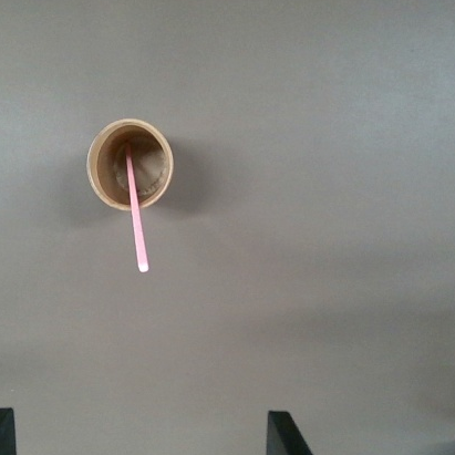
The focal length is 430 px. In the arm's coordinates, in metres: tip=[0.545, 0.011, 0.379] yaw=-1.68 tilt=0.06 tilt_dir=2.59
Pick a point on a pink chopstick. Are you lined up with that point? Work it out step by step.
Pink chopstick: pixel (142, 257)
Where the gripper would land: (169, 259)
Offset right in the image ≈ -0.017 m
Offset up in the image ≈ 0.033 m
Image right, in the arm's axes = (cos(yaw), sin(yaw)) = (cos(-1.68), sin(-1.68)) = (-0.109, -0.994)
Image up, in the arm's axes = (-sin(yaw), cos(yaw)) = (0.994, -0.109)
Move = offset right × image right + offset up × image up = -0.017 × (-0.109, -0.994) + 0.033 × (0.994, -0.109) = (0.035, 0.013) m
Target = tip + move = (0.545, 0.011) + (0.035, 0.013) = (0.580, 0.024) m
Length of the move = √(0.035² + 0.013²) = 0.037 m
Lined up (within 0.02 m)? 0.037 ≥ 0.02, so no
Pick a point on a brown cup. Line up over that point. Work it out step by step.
Brown cup: pixel (152, 156)
Where the gripper would land: (169, 259)
Offset right in the image ≈ -0.019 m
Offset up in the image ≈ 0.126 m
Image right, in the arm's axes = (cos(yaw), sin(yaw)) = (cos(-1.68), sin(-1.68)) = (-0.109, -0.994)
Image up, in the arm's axes = (-sin(yaw), cos(yaw)) = (0.994, -0.109)
Move = offset right × image right + offset up × image up = -0.019 × (-0.109, -0.994) + 0.126 × (0.994, -0.109) = (0.127, 0.005) m
Target = tip + move = (0.545, 0.011) + (0.127, 0.005) = (0.672, 0.016) m
Length of the move = √(0.127² + 0.005²) = 0.127 m
Lined up already (within 0.02 m)? 0.127 ≥ 0.02, so no
